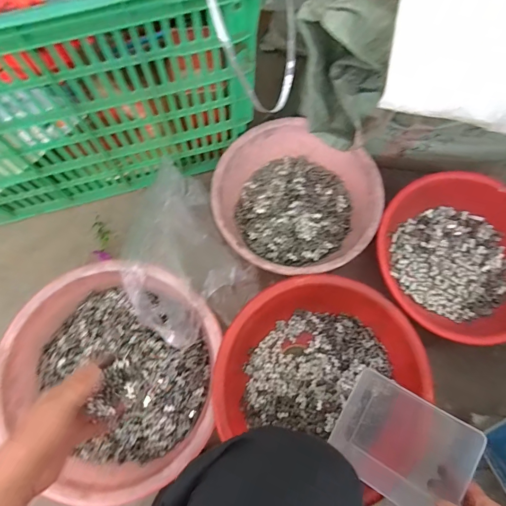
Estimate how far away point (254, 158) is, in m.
0.657
